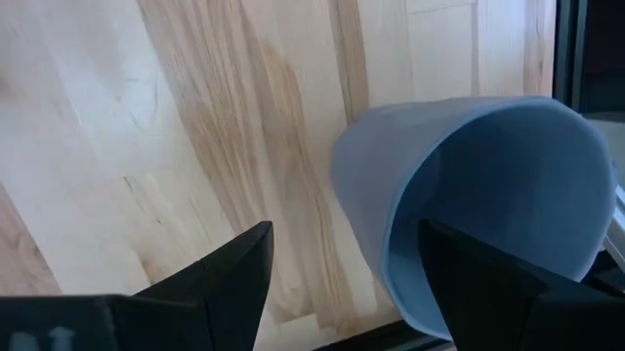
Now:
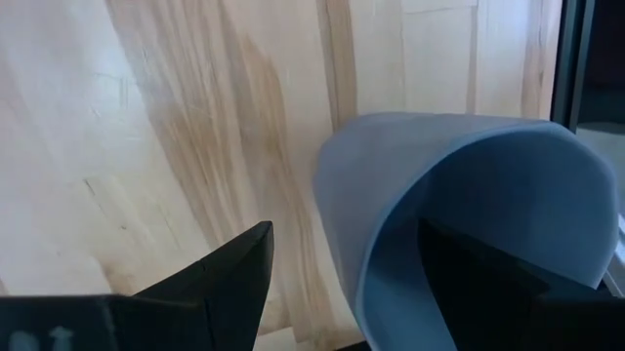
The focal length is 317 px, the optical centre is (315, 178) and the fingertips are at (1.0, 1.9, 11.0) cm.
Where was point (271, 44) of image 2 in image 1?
[288, 46]
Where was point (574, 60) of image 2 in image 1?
[572, 48]
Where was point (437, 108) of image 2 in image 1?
[442, 96]
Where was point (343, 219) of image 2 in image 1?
[361, 205]
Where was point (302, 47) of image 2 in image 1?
[316, 48]
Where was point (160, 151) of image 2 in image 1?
[190, 148]
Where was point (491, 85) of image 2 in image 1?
[494, 75]
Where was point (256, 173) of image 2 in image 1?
[278, 165]
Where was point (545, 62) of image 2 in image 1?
[544, 51]
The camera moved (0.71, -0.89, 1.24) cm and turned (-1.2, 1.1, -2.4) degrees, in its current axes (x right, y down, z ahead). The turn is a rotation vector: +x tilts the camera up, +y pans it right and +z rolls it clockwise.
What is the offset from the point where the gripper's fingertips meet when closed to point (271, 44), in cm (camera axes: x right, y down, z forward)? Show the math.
Same point in image 1: (288, 46)
Lens distortion: small
Without the rotation = (288, 46) rotated by (1.2, -1.1, 2.4) degrees = (287, 37)
Parallax in x = 287 − 271 = 16 px
Pixels from centre = 287 − 315 = -28 px
Depth = (focal length × move right − pixels from centre × move ahead) ÷ parallax = (317 × 0.71 − (-28) × 1.24) ÷ 16 = (225.07 − (-34.72)) ÷ 16 = 259.79 ÷ 16 = 16.2 cm
Right of the camera = (x − centre x) × depth ÷ focal length = (271 − 315) × 16.2 ÷ 317 = -2.2 cm
Down from the camera = (y − centre y) × depth ÷ focal length = (44 − 178) × 16.2 ÷ 317 = -6.8 cm
Offset = (right, down, depth) − fingertips = (-2.2, -6.8, 16.2) − (1.0, 1.9, 11.0) = (-3.2, -8.7, 5.2) cm
Between the fingers? no
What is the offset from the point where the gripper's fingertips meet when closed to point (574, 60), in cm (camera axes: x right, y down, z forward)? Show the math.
Same point in image 1: (572, 48)
Lens distortion: small
Without the rotation = (572, 48) rotated by (1.2, -1.1, 2.4) degrees = (569, 53)
Parallax in y = 53 − 60 = -7 px, too small to triangulate
Depth ≈ 19.3 cm
Right of the camera ≈ 16.0 cm
Down from the camera ≈ -7.3 cm
Offset = (right, down, depth) − fingertips = (16.0, -7.3, 19.3) − (1.0, 1.9, 11.0) = (15.0, -9.2, 8.3) cm
Between the fingers? no
